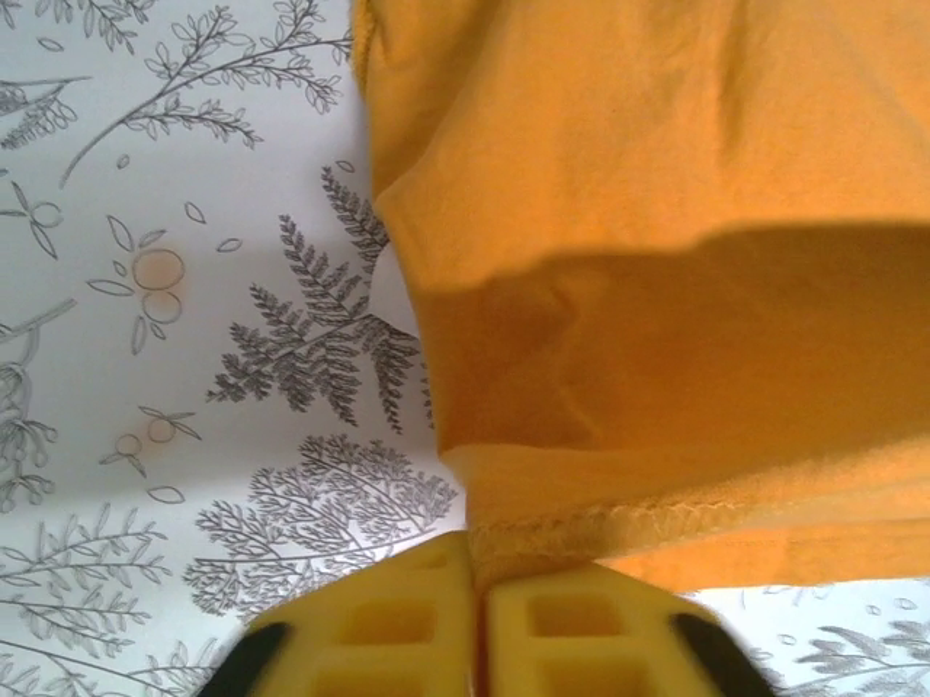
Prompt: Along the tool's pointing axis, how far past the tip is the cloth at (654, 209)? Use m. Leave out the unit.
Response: 0.100

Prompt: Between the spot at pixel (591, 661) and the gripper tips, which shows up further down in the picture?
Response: the spot at pixel (591, 661)

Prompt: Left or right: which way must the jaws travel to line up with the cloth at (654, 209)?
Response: right

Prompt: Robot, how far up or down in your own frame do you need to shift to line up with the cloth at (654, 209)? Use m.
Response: 0.036 up

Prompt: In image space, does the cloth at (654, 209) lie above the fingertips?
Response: yes

